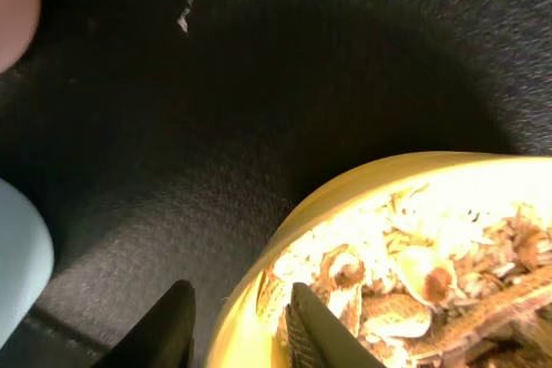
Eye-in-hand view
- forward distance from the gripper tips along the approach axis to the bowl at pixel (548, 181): 0.6 centimetres
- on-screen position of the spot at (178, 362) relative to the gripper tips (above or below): below
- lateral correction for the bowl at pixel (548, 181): 7.6 centimetres to the right
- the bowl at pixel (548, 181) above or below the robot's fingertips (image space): above
